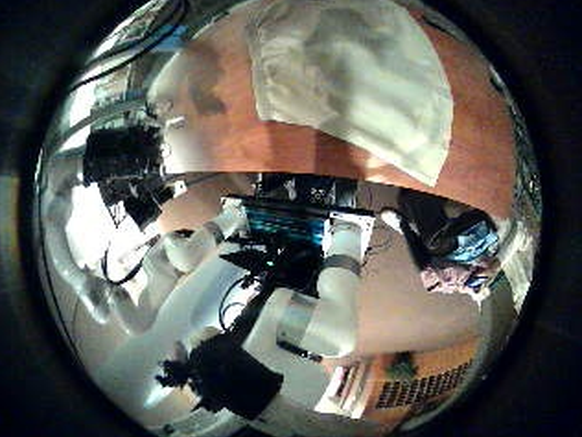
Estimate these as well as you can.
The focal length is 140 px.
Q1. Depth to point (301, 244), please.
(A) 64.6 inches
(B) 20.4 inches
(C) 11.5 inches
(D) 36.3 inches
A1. B

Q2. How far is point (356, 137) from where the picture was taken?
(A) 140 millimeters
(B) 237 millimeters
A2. B

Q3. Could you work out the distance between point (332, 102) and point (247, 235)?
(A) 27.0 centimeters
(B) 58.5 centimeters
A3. B

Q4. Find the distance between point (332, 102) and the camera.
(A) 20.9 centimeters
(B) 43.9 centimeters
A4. A

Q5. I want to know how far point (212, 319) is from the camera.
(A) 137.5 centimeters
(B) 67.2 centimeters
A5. B

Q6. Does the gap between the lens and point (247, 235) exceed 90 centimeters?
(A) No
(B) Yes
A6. A

